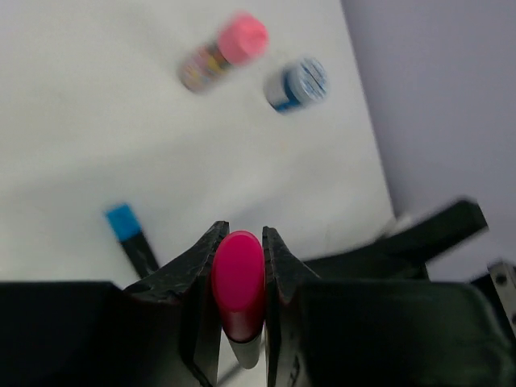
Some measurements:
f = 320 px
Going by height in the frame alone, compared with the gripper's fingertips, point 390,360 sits lower.
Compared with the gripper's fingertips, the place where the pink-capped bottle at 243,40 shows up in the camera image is higher.
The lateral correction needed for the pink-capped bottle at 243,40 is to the left.
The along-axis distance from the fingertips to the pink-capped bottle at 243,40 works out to 223 mm.
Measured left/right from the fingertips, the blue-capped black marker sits 137 mm left.
